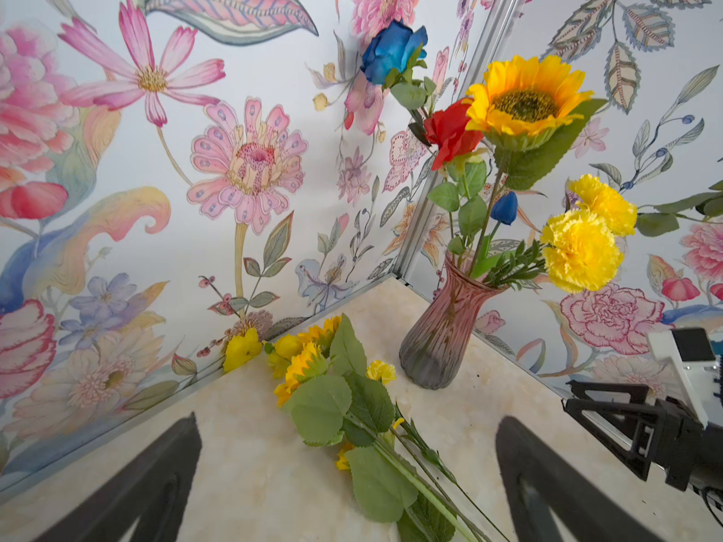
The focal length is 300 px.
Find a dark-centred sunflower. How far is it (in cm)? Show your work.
Location: (525, 101)
Endpoints: (529, 59), (529, 149)
Span in the image = 149 - 59 = 90 px
Physical span: about 7.1 cm
Depth = focal length * physical span / span in the image = 300 * 7.1 / 90 = 23.7 cm
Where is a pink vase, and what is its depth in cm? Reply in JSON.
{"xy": [445, 337], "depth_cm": 48.3}
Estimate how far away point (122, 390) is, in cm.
35.7
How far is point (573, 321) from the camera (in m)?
0.623
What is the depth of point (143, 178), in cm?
26.6
